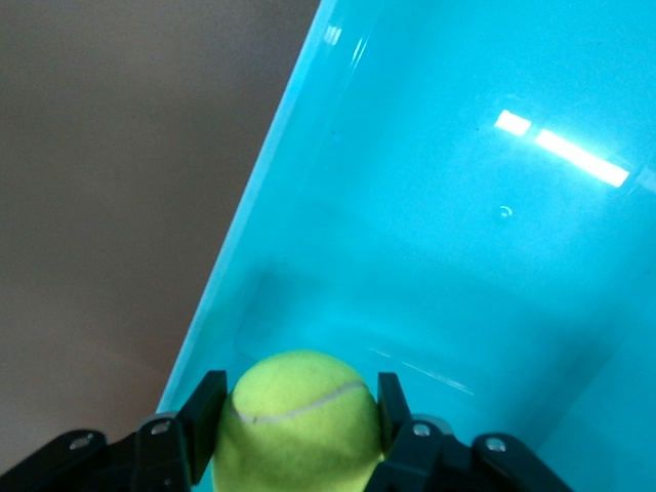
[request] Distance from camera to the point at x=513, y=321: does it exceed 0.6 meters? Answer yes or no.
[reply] no
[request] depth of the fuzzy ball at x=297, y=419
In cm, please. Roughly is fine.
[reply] 12 centimeters
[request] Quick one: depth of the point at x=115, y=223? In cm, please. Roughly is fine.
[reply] 23 centimeters
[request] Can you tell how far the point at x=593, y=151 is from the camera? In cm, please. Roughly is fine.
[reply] 21 centimeters
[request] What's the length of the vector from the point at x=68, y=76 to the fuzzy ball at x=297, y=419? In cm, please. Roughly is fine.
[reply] 21 centimeters
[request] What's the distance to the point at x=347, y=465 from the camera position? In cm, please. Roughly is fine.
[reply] 12 centimeters
